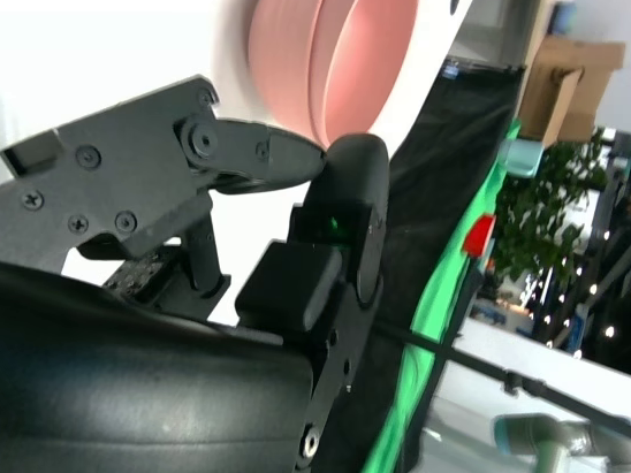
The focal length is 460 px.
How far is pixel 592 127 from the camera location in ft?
6.201

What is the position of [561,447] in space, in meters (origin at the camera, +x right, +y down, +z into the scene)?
(0.656, 0.562, 1.168)

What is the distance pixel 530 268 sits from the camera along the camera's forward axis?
3.446 metres

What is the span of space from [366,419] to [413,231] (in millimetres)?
368

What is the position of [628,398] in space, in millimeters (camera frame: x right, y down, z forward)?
(1210, 628, 1696)

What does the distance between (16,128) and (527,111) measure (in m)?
1.964

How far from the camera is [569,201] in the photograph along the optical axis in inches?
136.01

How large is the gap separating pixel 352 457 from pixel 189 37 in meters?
0.753

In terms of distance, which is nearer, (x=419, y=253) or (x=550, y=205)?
(x=419, y=253)

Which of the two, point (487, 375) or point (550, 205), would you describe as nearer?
point (487, 375)

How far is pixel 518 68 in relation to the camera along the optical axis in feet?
3.419

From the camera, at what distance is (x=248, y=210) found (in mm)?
351

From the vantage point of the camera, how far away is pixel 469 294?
4.275ft

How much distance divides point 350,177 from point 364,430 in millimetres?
782

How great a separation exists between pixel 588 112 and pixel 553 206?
168.4 centimetres

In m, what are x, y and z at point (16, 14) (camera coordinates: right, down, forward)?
(-0.106, -0.079, 0.165)

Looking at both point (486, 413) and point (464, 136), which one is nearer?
point (464, 136)

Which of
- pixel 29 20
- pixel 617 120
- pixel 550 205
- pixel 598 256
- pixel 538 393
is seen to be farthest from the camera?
pixel 598 256

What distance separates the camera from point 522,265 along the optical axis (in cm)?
341.8

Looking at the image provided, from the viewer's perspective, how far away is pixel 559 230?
340.5cm

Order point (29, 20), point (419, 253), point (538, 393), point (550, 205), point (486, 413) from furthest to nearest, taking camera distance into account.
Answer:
point (550, 205) > point (486, 413) > point (419, 253) > point (538, 393) > point (29, 20)

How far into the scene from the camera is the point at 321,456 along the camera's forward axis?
31.34 inches
